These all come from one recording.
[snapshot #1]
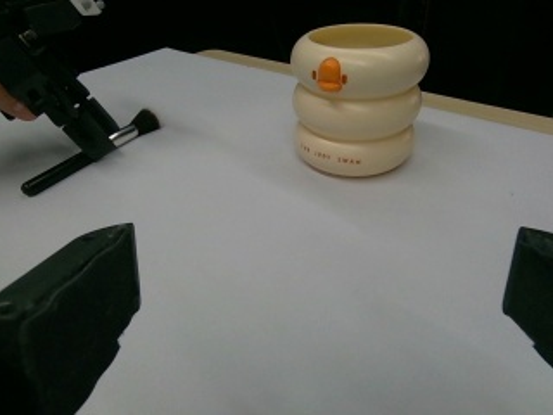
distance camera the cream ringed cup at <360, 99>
~26.0 centimeters
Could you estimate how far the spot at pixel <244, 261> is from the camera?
~23.7 centimeters
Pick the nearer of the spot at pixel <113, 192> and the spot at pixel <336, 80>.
The spot at pixel <336, 80>
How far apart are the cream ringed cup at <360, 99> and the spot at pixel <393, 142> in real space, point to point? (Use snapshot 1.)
~4.7 centimeters
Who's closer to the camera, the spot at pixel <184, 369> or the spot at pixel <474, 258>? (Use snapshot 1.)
The spot at pixel <184, 369>
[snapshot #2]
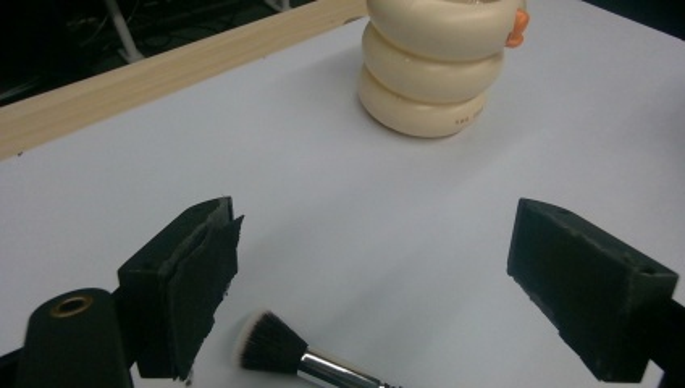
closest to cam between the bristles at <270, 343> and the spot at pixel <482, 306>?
The bristles at <270, 343>
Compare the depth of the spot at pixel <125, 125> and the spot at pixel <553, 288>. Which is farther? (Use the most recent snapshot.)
The spot at pixel <125, 125>
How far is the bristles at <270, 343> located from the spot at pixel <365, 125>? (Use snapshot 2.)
~17.6 centimeters
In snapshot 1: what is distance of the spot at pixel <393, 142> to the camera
~28.4 centimeters
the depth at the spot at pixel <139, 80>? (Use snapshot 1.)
~53.5 centimeters
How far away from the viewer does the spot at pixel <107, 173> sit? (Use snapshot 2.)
~23.3 centimeters
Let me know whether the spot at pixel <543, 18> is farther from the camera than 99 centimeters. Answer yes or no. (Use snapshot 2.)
No
